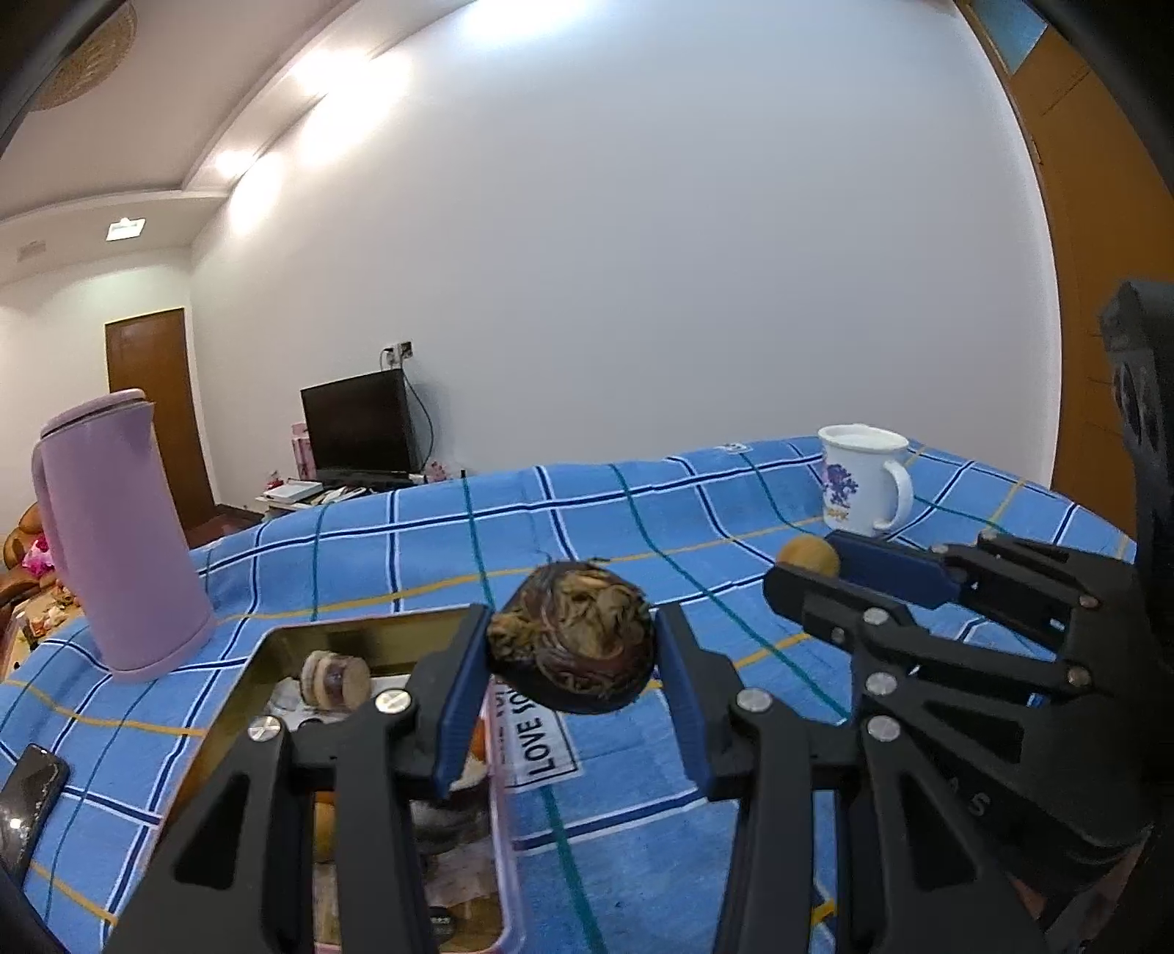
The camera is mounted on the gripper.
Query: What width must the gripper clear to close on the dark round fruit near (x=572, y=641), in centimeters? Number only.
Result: 4.1
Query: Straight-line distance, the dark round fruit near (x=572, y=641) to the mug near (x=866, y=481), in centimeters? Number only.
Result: 38.3
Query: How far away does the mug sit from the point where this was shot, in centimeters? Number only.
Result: 36.2
